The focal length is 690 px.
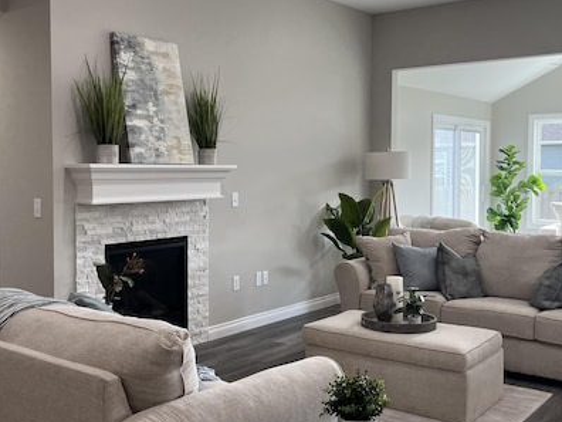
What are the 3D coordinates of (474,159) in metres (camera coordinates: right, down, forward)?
(3.07, -0.81, 11.17)

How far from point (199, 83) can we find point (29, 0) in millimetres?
1405

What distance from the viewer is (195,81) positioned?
17.2 ft

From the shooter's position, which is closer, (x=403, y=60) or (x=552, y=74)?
(x=403, y=60)

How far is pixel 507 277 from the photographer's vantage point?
4982 millimetres

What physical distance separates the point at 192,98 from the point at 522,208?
23.2ft

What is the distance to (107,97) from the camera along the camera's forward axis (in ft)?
14.3

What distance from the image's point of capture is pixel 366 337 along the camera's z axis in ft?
13.2

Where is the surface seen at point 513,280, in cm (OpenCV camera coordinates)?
(162, 49, 495)

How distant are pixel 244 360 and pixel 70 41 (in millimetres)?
2473

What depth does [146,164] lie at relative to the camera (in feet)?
15.2

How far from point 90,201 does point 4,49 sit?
1.22m

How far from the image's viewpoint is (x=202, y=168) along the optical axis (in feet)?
16.5

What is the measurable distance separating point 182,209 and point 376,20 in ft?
11.5

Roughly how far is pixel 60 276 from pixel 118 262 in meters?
0.48

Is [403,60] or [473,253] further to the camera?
[403,60]

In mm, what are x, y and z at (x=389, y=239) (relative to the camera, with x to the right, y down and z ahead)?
(833, 218, 5401)

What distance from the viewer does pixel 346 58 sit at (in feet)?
23.1

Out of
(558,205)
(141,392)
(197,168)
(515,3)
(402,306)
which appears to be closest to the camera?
(141,392)

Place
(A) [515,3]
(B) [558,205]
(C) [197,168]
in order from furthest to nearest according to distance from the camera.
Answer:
1. (B) [558,205]
2. (A) [515,3]
3. (C) [197,168]

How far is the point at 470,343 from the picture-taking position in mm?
3856

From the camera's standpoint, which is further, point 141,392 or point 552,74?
point 552,74

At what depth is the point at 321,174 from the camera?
6.75 meters
